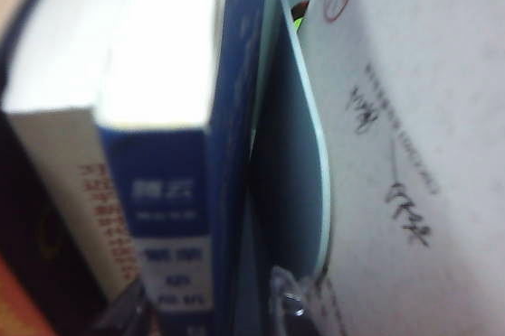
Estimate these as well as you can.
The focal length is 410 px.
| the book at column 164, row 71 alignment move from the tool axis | 0.5 cm left / 5.3 cm up. |
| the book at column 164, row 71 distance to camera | 6.9 cm. |
